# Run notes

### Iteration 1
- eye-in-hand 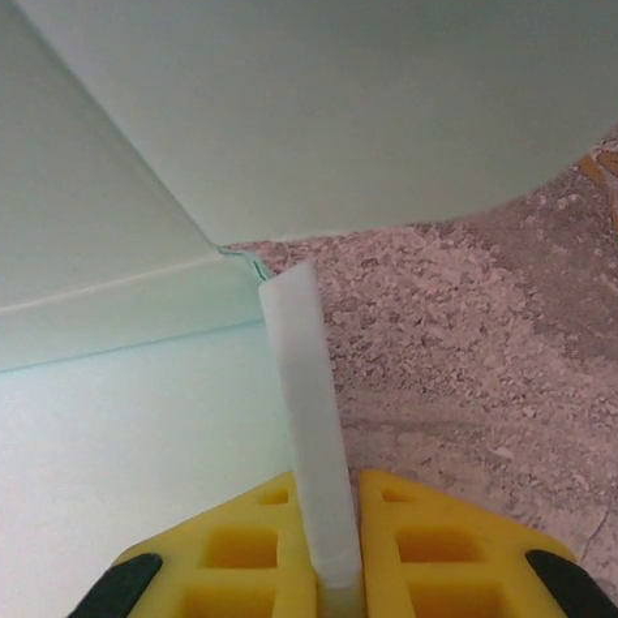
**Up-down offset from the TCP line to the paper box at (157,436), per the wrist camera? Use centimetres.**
0.2 cm up.

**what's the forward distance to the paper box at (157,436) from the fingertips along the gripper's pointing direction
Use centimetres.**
1.5 cm.


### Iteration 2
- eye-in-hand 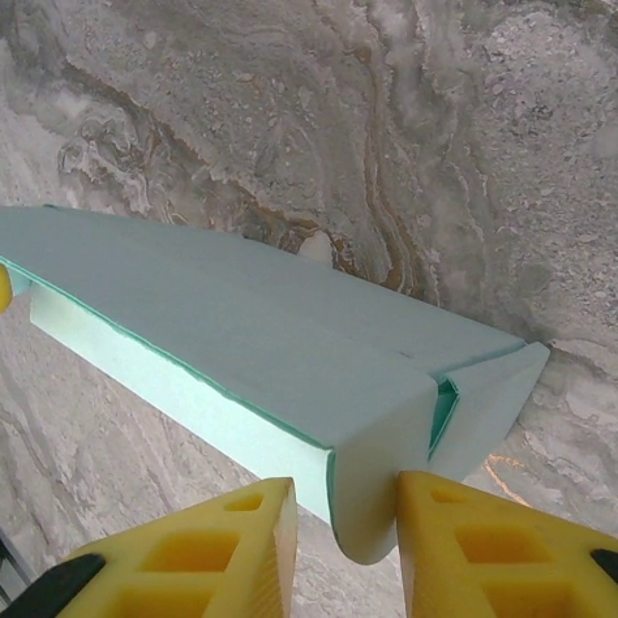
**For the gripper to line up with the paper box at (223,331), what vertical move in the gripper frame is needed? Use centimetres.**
1.9 cm up.

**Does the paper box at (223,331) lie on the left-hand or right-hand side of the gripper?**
Left.


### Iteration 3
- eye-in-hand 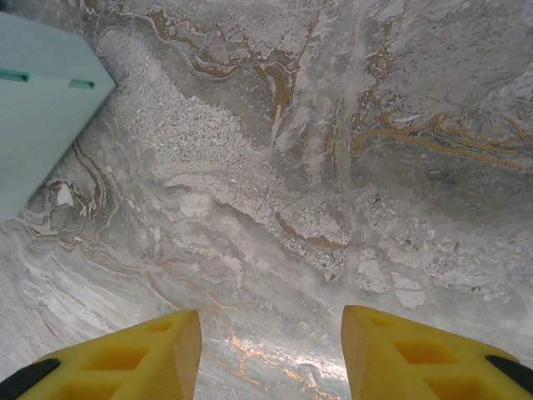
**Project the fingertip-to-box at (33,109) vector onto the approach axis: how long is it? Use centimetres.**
11.6 cm.

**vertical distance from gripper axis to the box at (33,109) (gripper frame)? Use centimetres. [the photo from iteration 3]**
4.1 cm up.

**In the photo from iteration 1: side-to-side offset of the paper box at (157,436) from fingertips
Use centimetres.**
3.9 cm left.

